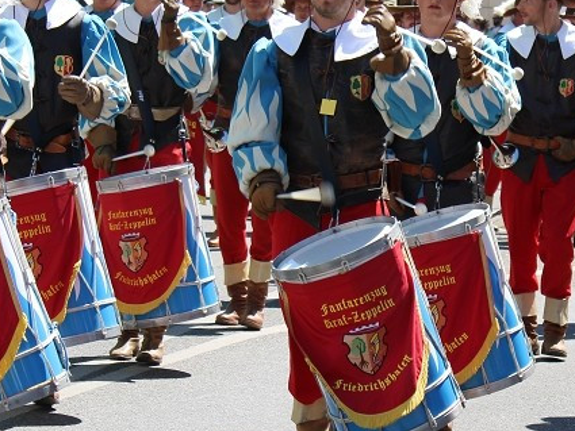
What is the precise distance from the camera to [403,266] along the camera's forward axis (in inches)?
288

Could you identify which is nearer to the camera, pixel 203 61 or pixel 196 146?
pixel 203 61

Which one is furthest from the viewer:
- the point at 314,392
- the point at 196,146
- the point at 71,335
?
the point at 196,146

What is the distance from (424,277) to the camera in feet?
28.4

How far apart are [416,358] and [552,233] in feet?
14.2

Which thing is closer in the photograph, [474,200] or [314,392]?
[314,392]

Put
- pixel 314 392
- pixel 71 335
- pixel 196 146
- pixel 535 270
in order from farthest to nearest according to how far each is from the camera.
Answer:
1. pixel 196 146
2. pixel 535 270
3. pixel 71 335
4. pixel 314 392

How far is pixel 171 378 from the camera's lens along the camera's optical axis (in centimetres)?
1055

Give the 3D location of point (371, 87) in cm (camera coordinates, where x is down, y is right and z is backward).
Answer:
(-52, 34, -789)

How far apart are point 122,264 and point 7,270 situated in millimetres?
2578

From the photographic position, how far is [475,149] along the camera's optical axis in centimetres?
1049

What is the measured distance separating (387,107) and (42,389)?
1.83 meters

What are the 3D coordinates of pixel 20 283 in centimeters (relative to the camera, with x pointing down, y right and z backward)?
(28, -109, -806)

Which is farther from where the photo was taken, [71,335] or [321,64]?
[71,335]

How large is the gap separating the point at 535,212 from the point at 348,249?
14.6 ft

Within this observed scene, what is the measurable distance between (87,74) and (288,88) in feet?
8.11

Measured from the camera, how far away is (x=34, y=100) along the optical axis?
10.5 m

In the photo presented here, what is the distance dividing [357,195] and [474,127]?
2.29 meters

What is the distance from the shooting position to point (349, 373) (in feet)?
23.9

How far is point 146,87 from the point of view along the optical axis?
11400 mm

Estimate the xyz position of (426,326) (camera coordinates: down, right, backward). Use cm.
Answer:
(43, 54, -756)

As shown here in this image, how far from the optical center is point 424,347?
7.44 metres

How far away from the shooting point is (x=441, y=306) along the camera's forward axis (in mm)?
8657
